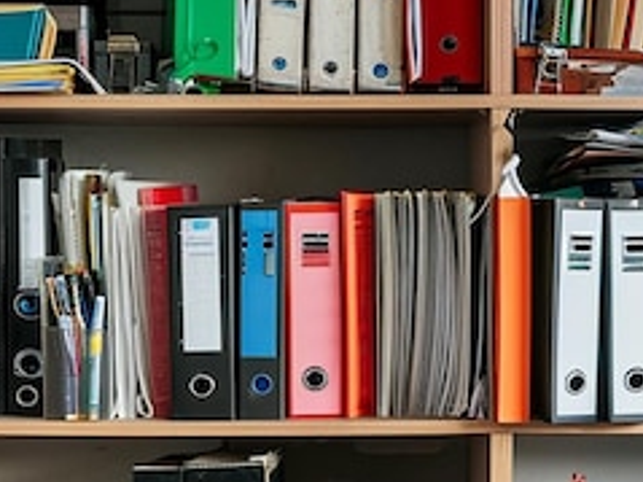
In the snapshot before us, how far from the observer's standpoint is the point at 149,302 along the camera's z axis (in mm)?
1734

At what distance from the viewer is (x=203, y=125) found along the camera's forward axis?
2.02m

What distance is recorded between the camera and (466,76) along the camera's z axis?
1741mm

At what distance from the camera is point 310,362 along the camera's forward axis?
1706 millimetres

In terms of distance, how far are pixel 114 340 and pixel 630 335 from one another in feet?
2.32

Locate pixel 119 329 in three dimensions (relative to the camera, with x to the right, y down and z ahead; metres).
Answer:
(-0.28, 0.13, 1.72)

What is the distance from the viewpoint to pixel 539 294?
168cm

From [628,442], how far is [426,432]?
1.77 ft

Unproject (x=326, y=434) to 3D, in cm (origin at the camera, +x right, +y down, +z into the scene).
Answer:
(1, 27, 168)

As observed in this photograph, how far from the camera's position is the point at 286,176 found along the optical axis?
6.79 feet

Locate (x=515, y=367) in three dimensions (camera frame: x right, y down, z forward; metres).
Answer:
(0.26, 0.17, 1.64)

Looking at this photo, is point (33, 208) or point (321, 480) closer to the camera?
point (33, 208)

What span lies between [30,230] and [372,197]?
0.48m

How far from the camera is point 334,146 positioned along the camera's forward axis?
2064mm

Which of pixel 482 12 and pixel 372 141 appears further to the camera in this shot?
pixel 372 141

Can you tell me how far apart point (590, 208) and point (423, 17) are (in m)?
0.37

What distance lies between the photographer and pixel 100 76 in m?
1.77

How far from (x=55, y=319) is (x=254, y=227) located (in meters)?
0.30

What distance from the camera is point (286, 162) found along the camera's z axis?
207 centimetres

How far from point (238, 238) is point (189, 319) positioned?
13 centimetres
